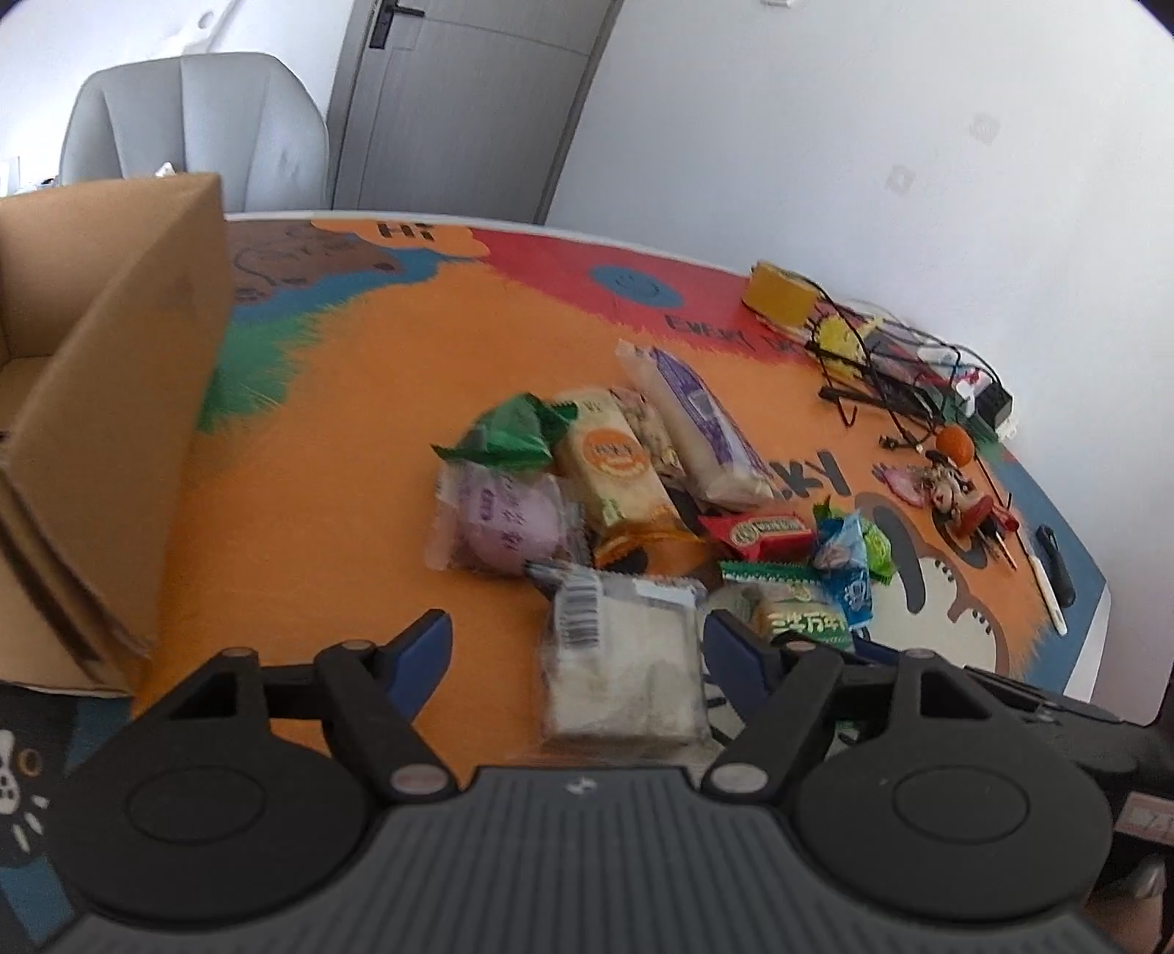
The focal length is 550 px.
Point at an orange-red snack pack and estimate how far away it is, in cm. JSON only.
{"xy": [772, 534], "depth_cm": 24.9}
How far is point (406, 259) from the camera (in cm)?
39.4
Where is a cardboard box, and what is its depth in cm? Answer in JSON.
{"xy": [132, 339], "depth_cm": 11.0}
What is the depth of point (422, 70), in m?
1.340
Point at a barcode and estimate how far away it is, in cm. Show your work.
Pixel: (577, 604)
Edges: (555, 611), (600, 611)
Apparent span = 600 - 555 = 45 px
Physical span ≈ 1.5 cm
Depth = focal length * physical span / apparent span = 550 * 1.5 / 45 = 18.3 cm
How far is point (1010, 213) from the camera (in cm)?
56.5
